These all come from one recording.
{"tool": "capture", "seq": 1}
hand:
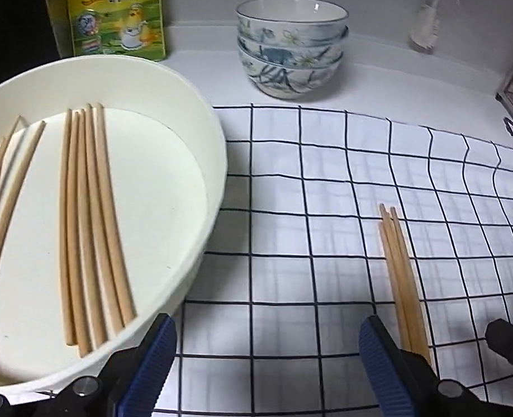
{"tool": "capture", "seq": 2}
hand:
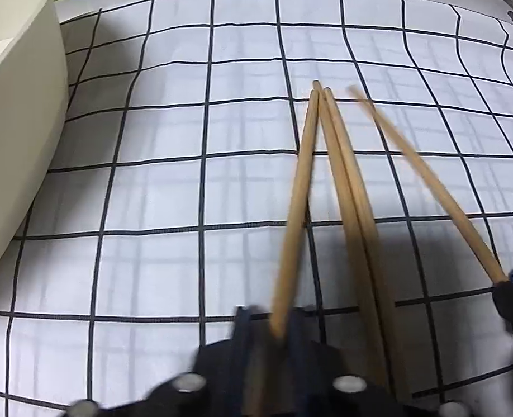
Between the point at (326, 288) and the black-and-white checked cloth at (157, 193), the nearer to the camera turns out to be the point at (326, 288).
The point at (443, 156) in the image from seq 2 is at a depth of 17 centimetres.
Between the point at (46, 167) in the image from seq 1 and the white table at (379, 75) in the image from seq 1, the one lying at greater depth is the white table at (379, 75) in the image from seq 1.
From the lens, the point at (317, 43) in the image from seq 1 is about 30 centimetres away.
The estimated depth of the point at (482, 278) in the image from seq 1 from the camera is 26 centimetres.
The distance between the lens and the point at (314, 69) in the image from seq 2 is 20 centimetres.
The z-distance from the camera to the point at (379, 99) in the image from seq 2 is 19 centimetres.
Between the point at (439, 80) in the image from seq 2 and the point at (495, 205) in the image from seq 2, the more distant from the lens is the point at (439, 80) in the image from seq 2.
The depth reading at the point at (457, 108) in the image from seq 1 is 43 centimetres.
